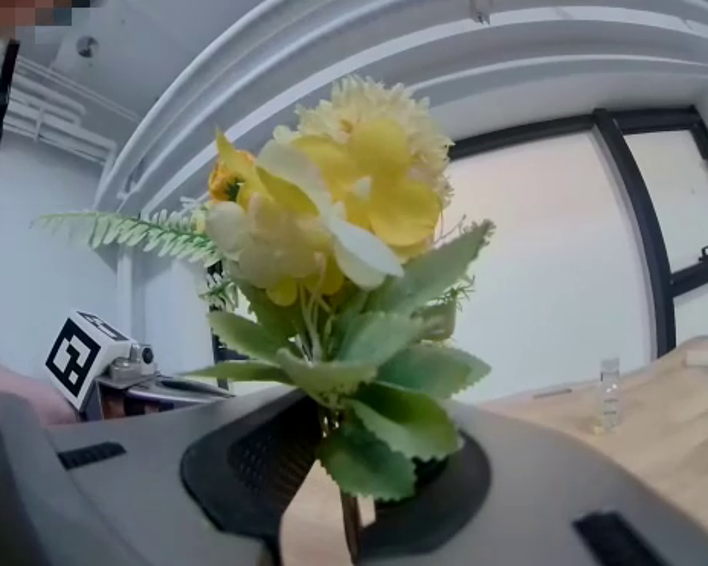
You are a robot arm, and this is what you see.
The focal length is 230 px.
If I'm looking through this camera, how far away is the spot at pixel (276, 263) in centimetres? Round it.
approx. 9 cm
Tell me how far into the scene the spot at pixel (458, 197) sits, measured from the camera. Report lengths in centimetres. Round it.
approx. 100 cm
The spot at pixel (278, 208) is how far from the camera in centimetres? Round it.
approx. 8 cm
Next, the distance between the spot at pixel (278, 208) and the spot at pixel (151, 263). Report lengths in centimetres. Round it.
approx. 227 cm
